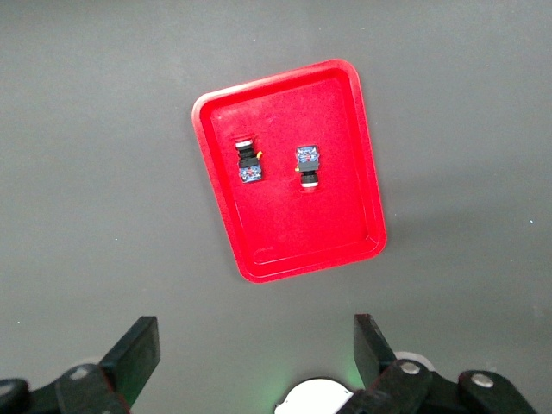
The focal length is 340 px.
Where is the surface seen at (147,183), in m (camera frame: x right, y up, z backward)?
(-0.226, 0.047, -0.575)

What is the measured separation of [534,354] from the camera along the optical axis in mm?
678

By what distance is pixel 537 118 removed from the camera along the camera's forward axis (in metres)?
0.55

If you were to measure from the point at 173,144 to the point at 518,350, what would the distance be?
30.78 inches

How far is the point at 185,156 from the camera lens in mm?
563

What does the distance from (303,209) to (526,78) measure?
41.5 centimetres

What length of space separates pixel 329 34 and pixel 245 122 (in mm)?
187

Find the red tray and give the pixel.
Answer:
[302, 224]

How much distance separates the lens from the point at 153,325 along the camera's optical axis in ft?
0.48

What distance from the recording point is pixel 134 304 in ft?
2.10

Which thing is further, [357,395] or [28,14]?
[28,14]

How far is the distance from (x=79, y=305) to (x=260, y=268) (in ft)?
1.19

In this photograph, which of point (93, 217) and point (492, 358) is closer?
point (93, 217)

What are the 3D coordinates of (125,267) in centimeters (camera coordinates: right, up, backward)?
(-28.5, -10.6, -61.9)

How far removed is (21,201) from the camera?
0.58m

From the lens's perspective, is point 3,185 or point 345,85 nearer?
point 345,85

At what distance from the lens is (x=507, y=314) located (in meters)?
0.65

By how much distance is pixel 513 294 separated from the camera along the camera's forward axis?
639 millimetres
